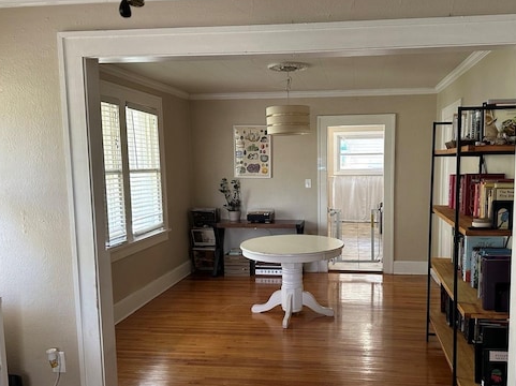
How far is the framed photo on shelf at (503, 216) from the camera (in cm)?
230.9
